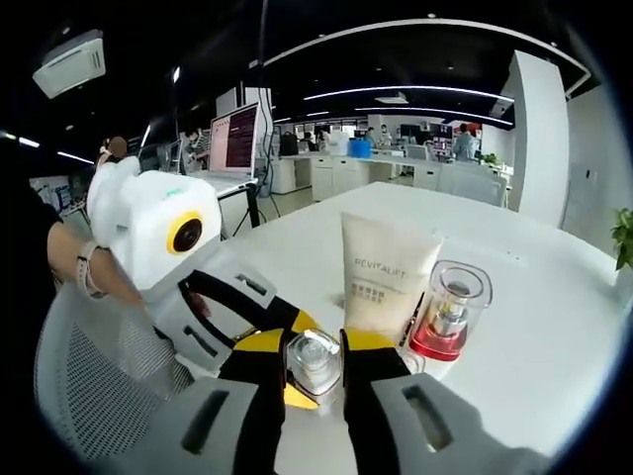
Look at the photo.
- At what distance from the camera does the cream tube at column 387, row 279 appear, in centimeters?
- 11.2 centimeters.
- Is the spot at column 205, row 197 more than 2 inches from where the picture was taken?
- yes
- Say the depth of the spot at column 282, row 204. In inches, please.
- The depth is 122.9 inches.
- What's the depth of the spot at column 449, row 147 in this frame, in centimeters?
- 335.9 centimeters.
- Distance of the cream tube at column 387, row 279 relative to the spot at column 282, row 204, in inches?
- Close to 122.1 inches.
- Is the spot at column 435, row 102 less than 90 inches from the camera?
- no
